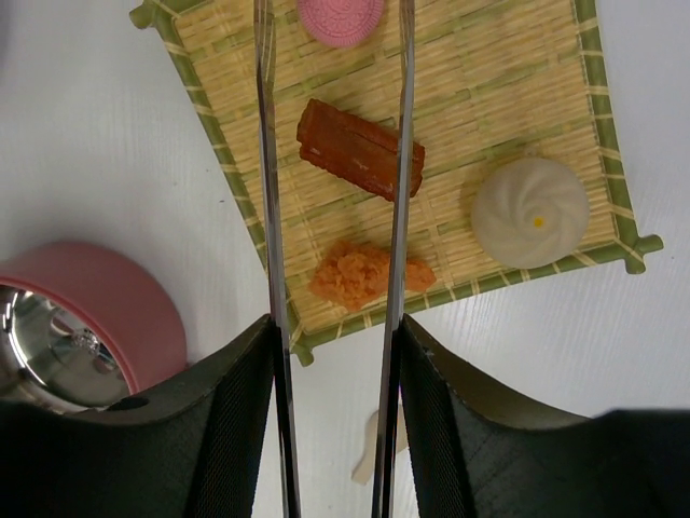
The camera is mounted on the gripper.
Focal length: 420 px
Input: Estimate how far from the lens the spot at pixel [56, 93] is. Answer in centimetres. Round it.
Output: 25 cm.
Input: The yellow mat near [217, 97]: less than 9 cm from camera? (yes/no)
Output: No.
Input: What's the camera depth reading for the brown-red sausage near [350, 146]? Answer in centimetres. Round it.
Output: About 23 cm.
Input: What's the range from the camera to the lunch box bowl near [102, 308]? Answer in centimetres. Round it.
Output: Roughly 24 cm.
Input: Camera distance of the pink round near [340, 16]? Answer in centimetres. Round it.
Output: Depth: 21 cm.
